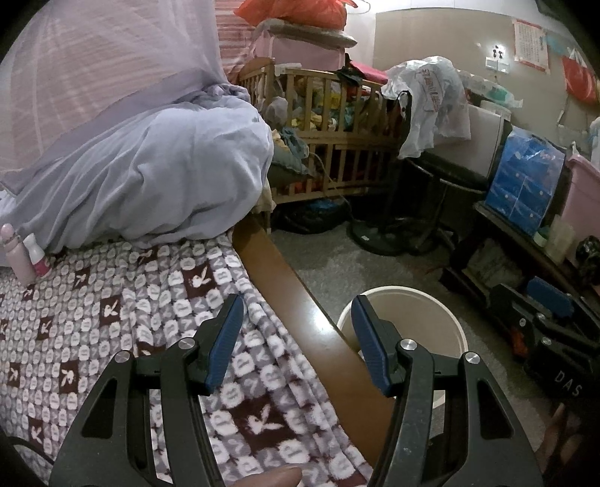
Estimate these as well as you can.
### How much further away from here is point x=434, y=343 than the fleece blanket at x=113, y=300? A rough figure will do.
~12 cm

### How far away from the viewer does point x=260, y=150 sit? A rough figure will do.
~39 cm

### Is it more than 55 cm from the camera to the wooden bed rail at x=296, y=300? True or false?
false

### the depth at point x=348, y=175? A rough figure will do.
~115 cm

### For this image, is point x=477, y=166 less than 36 cm away from the camera? True or false?
false

### what's the real distance the wooden bed rail at x=296, y=300 to the fleece blanket at x=113, y=300
A rough figure will do.
~30 cm

### Which of point x=204, y=201 and point x=338, y=160 is at the front, depth-wise?
point x=204, y=201

